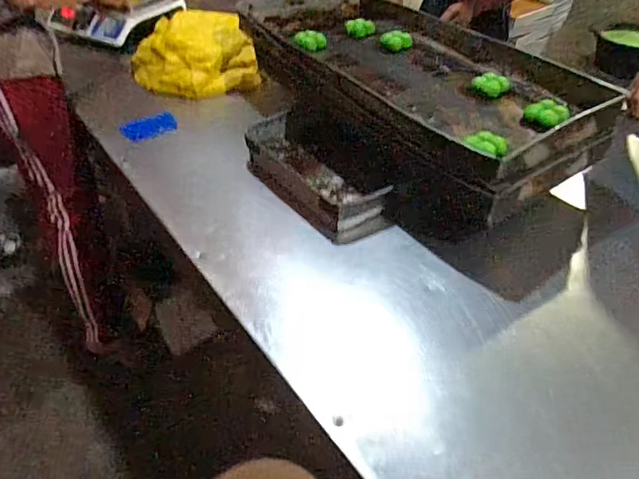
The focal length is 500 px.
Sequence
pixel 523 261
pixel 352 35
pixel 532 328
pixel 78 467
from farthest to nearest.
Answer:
1. pixel 78 467
2. pixel 352 35
3. pixel 523 261
4. pixel 532 328

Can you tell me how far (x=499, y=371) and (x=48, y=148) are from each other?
1.366 m

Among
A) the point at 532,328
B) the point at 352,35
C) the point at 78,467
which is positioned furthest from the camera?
the point at 78,467

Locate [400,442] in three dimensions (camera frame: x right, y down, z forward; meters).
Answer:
(0.107, 0.265, 0.643)

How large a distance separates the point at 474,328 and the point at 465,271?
12.1 centimetres

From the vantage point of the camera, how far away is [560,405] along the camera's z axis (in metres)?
0.660

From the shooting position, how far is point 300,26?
1388 millimetres

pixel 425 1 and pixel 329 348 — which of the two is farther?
pixel 425 1

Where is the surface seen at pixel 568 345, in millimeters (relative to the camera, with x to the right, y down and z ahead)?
(381, 162, 735)

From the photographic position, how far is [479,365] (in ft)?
2.344

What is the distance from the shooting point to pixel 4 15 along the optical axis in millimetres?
1307

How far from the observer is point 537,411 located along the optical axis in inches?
25.84

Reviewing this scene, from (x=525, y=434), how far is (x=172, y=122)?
1111mm

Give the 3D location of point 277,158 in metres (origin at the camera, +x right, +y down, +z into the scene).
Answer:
(-0.096, -0.185, 1.152)

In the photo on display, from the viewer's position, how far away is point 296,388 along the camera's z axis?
705mm

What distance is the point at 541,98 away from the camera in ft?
3.312

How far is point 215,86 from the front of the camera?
1437 mm

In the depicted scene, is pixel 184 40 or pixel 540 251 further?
pixel 184 40

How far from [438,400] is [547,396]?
0.498ft

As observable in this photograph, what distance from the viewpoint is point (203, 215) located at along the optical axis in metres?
1.001

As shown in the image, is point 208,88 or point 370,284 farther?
point 208,88

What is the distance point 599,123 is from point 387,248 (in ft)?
1.462

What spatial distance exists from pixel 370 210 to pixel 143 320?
100.9 centimetres
